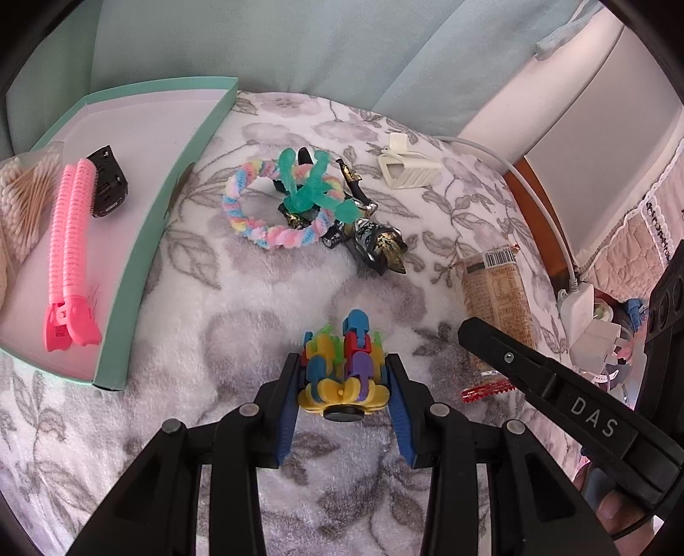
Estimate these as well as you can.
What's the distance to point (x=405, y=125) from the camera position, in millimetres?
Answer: Maybe 288 mm.
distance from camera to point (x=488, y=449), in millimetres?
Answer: Its depth is about 62 mm.
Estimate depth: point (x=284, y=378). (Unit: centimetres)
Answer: Close to 9.6 cm.
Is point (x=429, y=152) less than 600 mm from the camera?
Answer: Yes.
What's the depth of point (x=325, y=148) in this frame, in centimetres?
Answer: Around 21.4 cm.
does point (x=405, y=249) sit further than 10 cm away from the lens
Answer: Yes.
